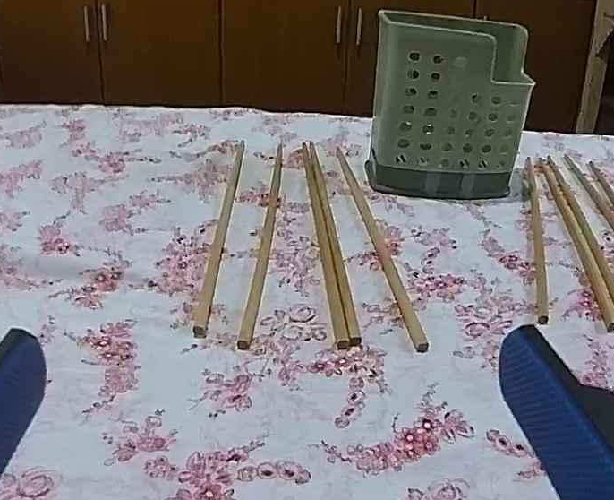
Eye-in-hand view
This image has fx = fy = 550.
I want to know how far point (274, 72) is from the camera.
Around 160.3 cm.

hey which is further back, point (45, 189) or point (247, 55)
Point (247, 55).

Kindly provide the distance between the table at (9, 242) and point (3, 26).
Around 151.3 cm.

Camera distance of the table at (9, 242)?
Around 36.8 cm.

Distance from point (299, 382) to the green perforated utensil holder at (446, 126)?
Around 25.3 cm.

